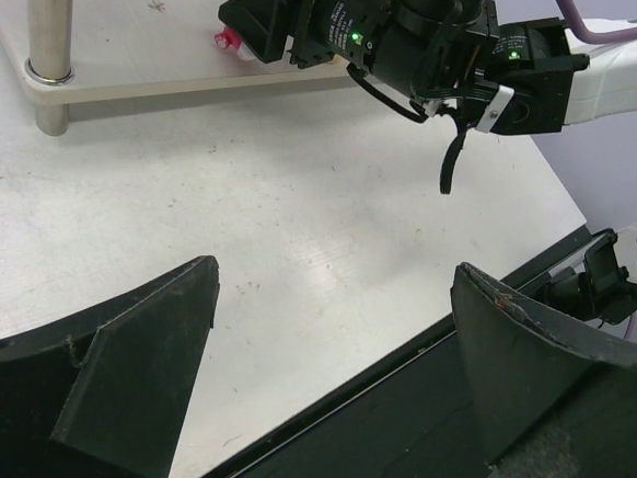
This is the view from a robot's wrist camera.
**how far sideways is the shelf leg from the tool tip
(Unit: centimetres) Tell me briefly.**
18.5 centimeters to the left, more or less.

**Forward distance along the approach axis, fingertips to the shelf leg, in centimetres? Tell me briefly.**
Around 19.0 centimeters forward.

